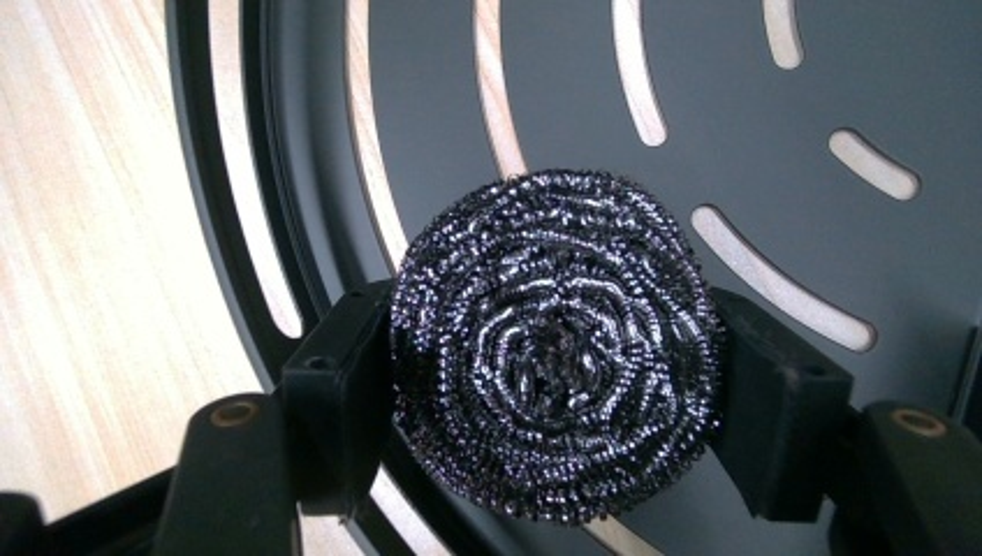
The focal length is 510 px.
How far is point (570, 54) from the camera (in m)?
0.14
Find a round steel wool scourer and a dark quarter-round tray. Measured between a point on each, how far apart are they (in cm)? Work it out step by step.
Round steel wool scourer: pixel (557, 330), depth ~ 6.5 cm
Dark quarter-round tray: pixel (871, 249), depth ~ 13.1 cm
Offset across the image ~ 9.3 cm
Depth offset = 13.1 - 6.5 = 6.6 cm
Distance = sqrt(offset across the image**2 + depth offset**2) = sqrt(9.3**2 + 6.6**2) = 11.4 cm
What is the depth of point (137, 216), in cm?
16.3
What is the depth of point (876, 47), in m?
0.13
